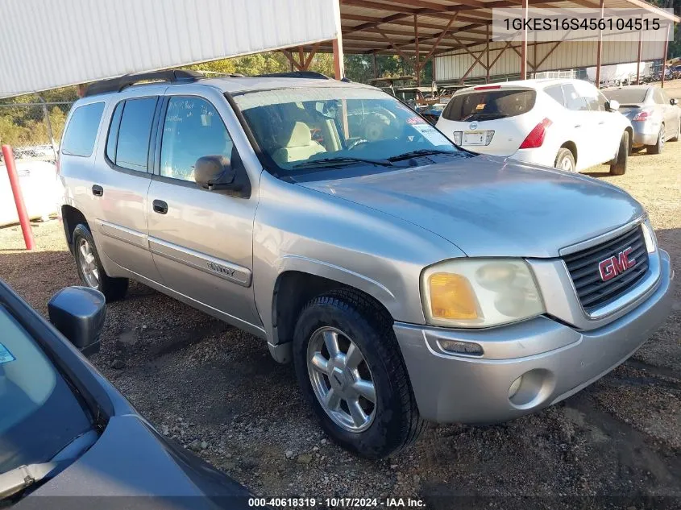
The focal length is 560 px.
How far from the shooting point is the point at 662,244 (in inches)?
219

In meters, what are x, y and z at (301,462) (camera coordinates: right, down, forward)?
(-0.19, 1.02, 2.73)

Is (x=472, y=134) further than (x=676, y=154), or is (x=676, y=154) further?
(x=676, y=154)

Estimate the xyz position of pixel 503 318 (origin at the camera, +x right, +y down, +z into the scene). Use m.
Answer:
(0.64, 0.25, 2.18)

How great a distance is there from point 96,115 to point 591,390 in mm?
4212

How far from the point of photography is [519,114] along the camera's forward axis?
7.70m

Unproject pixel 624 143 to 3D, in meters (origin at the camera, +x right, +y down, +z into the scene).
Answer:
(4.98, -1.95, 9.77)

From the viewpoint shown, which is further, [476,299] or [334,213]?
[334,213]

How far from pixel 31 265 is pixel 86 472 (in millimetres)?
6560

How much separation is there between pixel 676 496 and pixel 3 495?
2456mm

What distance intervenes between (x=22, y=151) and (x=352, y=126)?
14633mm

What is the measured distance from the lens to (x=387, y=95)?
4.16 m

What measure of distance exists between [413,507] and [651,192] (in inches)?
290

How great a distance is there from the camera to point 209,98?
3367 millimetres

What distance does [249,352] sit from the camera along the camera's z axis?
3.97 m

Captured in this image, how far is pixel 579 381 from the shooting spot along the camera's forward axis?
230cm

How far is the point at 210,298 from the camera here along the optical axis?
11.3 feet

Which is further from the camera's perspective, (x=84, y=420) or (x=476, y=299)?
(x=476, y=299)

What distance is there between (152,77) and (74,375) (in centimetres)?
315

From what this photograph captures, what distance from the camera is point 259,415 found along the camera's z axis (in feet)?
10.4

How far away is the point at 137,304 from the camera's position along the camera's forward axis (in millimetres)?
5172

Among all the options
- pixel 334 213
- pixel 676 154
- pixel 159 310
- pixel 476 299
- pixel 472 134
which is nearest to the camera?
pixel 476 299

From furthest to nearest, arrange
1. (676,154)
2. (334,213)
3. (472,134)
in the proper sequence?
(676,154), (472,134), (334,213)
